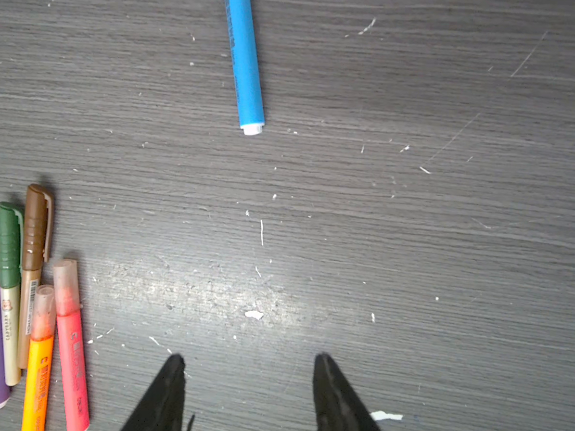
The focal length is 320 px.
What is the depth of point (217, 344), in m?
0.238
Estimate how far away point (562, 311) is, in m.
0.203
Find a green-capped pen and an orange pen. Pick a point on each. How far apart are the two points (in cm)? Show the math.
Green-capped pen: at (10, 217), depth ≈ 23.4 cm
Orange pen: at (45, 313), depth ≈ 23.9 cm
Offset across the image ≈ 7.0 cm
Depth offset = 23.9 − 23.4 = 0.5 cm
Straight-line distance = √(offset across the image² + depth offset²) = √(7.0² + 0.5²) = 7.0 cm
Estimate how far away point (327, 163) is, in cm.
20.9
